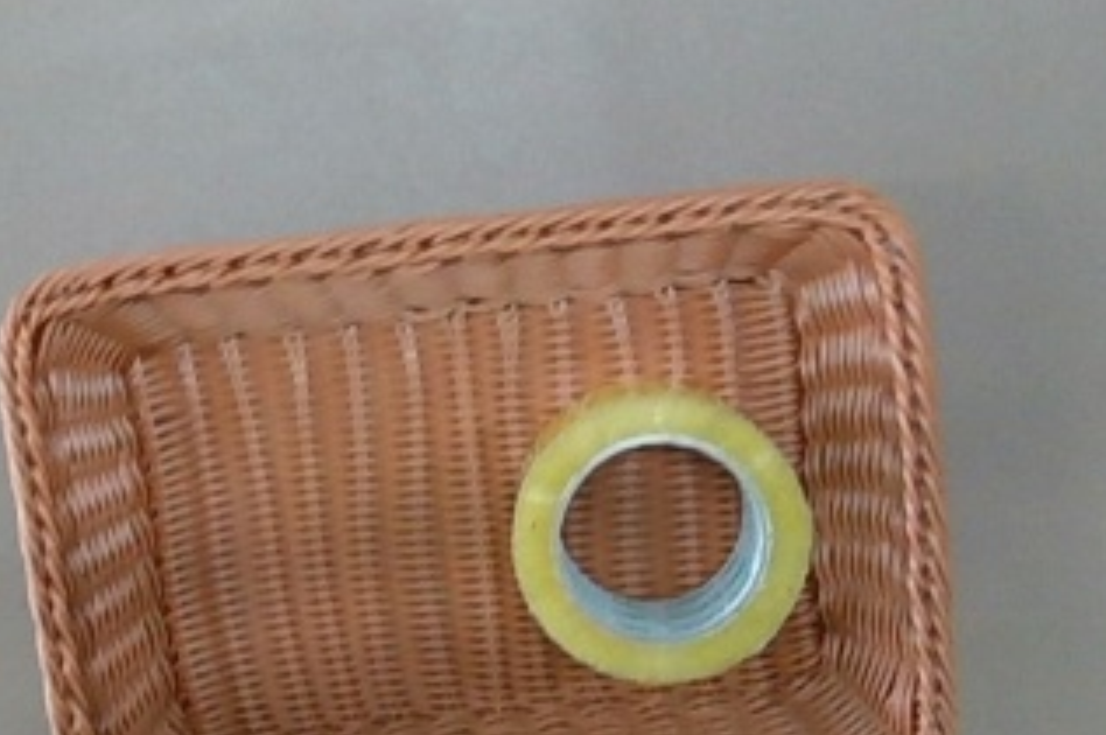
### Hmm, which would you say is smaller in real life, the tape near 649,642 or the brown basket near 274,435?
the tape

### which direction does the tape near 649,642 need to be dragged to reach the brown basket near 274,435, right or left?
left

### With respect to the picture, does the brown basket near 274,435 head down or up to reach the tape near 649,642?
down

